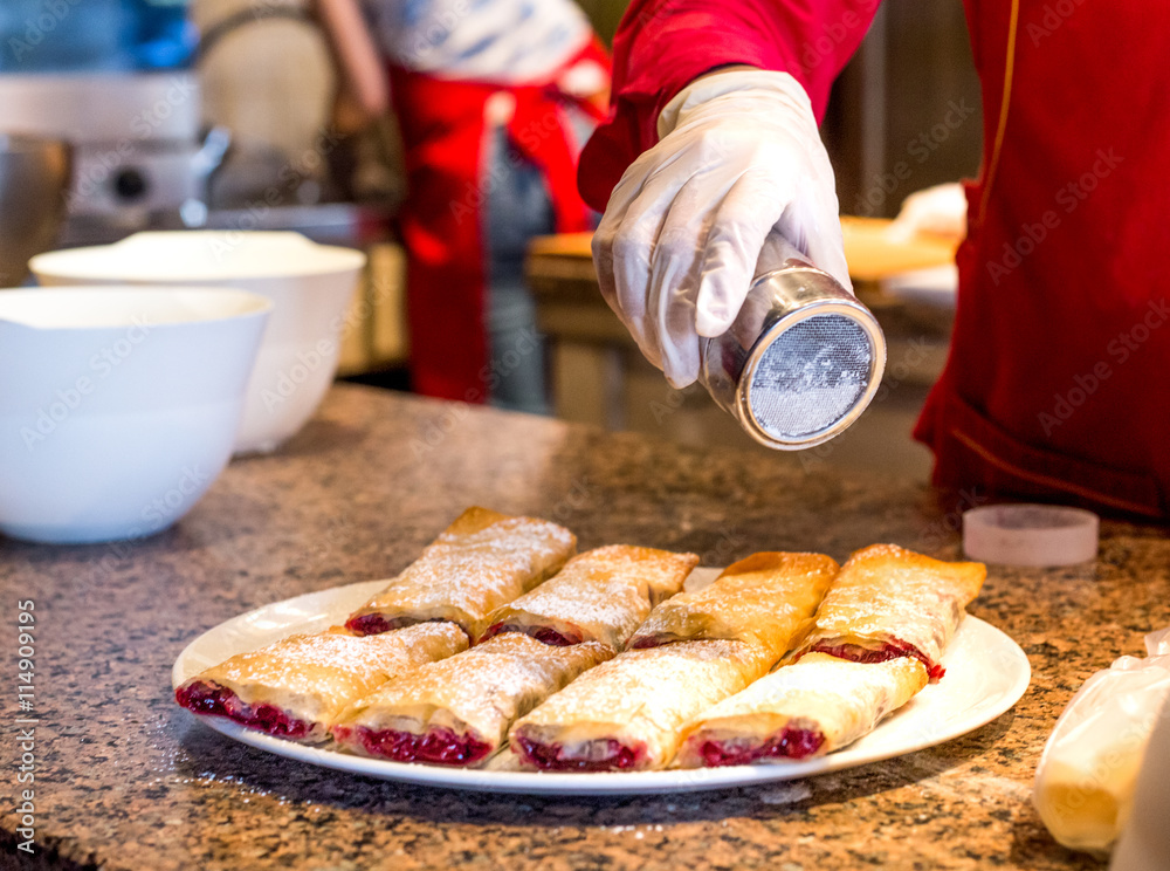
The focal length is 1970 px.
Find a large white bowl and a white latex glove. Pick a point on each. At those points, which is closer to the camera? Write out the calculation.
Large white bowl: pixel (254, 271), depth ≈ 136.6 cm
White latex glove: pixel (715, 212), depth ≈ 89.2 cm
Depths: 89.2 < 136.6
Closer: white latex glove
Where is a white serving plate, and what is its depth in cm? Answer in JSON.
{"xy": [902, 732], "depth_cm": 77.5}
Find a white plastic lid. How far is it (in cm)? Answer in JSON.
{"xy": [1030, 534], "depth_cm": 102.9}
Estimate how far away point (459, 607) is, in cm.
88.6
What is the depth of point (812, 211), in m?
0.90
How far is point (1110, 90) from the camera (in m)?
1.07
